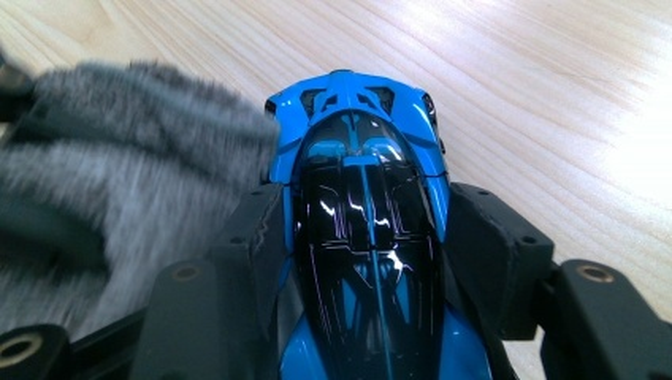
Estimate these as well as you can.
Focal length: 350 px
The cloth at <135, 173> sits 97 millimeters from the camera.
From the look of it, the spot at pixel <622, 40> is 187 millimeters from the camera.
The spot at pixel <72, 154> sits 91 millimeters from the camera.
The camera sees the spot at pixel <373, 110> at a depth of 121 millimeters.
Relative to the camera, the spot at pixel <379, 87> sits at a depth of 136 millimeters.
